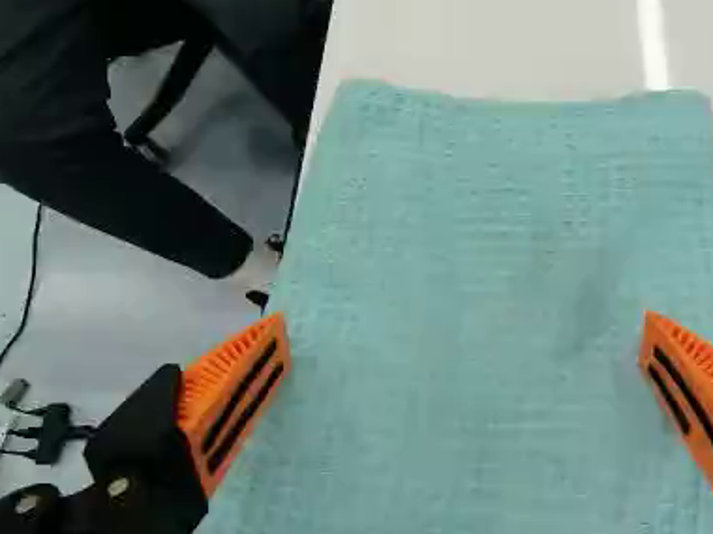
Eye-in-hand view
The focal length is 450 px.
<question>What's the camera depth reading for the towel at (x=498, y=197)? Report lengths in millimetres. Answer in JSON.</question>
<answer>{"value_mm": 205}</answer>
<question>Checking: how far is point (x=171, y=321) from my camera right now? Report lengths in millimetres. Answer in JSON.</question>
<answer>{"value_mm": 1097}</answer>
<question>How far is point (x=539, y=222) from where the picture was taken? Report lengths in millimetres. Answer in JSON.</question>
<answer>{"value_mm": 197}</answer>
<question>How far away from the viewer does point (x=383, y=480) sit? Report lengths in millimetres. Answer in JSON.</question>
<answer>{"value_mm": 179}</answer>
